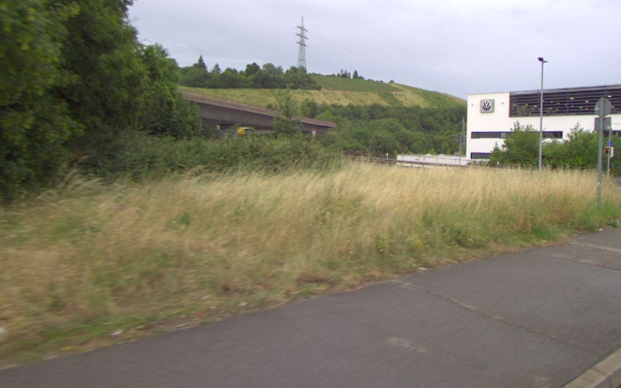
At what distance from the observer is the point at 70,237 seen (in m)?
5.98

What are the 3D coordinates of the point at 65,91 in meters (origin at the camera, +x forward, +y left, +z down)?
(13.72, 6.49, -2.63)

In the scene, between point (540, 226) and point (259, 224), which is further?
point (540, 226)

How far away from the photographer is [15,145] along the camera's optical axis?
10.7 meters

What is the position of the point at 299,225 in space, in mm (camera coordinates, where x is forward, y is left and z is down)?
(7115, 150, 404)

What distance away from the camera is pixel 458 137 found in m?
31.9

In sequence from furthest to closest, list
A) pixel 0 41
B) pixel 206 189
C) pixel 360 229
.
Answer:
1. pixel 206 189
2. pixel 0 41
3. pixel 360 229

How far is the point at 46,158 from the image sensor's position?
1141 centimetres

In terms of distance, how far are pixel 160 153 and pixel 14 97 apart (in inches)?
219

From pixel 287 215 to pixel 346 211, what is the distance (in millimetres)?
836

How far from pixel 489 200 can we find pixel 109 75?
32.6 ft

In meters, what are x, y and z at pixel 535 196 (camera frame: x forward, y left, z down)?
(10.18, -4.49, 0.04)

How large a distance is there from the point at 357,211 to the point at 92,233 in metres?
3.82

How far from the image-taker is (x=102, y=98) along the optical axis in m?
14.4

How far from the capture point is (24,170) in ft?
33.0

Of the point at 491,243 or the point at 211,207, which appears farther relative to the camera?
the point at 211,207

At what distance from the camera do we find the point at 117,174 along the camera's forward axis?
44.1ft

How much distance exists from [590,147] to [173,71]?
37.5 metres

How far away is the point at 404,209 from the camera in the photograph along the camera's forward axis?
7.67m

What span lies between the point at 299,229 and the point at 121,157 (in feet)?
29.1

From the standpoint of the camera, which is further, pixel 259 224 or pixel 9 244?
pixel 259 224

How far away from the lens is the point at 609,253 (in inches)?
289

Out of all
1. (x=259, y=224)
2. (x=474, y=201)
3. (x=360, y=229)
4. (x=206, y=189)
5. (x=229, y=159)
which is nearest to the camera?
(x=360, y=229)
